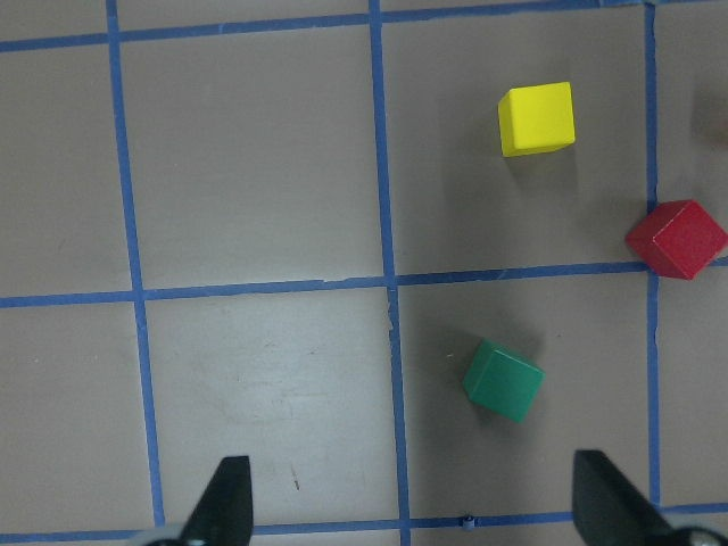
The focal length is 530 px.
| more distant: pixel (x=691, y=193) or pixel (x=586, y=522) | Pixel (x=691, y=193). |
| sensor-to-pixel (x=614, y=110) distance | 47.4 cm. |
| pixel (x=397, y=19) distance from viewpoint | 47.3 cm. |
| measured depth of pixel (x=83, y=380) | 50.8 cm. |
| depth reading for pixel (x=361, y=149) | 48.3 cm. |
| sensor-to-pixel (x=34, y=97) distance | 48.7 cm. |
| true distance pixel (x=691, y=193) to pixel (x=397, y=19) | 31.0 cm. |
